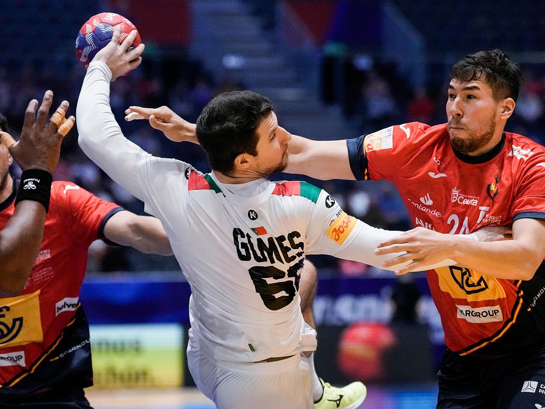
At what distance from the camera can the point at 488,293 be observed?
8121mm

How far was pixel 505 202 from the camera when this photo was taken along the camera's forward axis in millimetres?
7981

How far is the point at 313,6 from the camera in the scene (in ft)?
123

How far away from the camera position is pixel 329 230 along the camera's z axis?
6.74 meters

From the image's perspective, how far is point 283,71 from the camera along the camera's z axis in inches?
1418

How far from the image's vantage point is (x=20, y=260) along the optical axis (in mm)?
5853

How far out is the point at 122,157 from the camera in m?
7.03

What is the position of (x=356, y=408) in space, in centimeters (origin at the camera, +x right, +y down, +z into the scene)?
(49, 120, 869)

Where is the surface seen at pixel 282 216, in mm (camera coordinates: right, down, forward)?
(44, 52, 6666)

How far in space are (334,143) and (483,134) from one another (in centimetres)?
113

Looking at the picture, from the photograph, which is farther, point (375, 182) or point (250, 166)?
point (375, 182)

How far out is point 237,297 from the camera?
22.6 feet

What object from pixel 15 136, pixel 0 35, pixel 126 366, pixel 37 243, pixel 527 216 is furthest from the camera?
pixel 0 35

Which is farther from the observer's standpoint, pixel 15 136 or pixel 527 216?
pixel 15 136

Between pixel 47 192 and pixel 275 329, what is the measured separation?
133cm

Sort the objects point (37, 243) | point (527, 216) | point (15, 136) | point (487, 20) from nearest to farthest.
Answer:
point (37, 243) < point (527, 216) < point (15, 136) < point (487, 20)

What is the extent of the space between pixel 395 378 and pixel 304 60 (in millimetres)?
14614

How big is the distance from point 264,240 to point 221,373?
2.54ft

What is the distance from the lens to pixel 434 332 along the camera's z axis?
21.8 metres

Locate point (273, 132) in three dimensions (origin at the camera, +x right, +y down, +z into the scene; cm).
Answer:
(1, -34, 684)

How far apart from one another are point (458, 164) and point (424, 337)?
12.9 m

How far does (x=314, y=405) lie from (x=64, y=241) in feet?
7.17

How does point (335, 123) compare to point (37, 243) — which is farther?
point (335, 123)
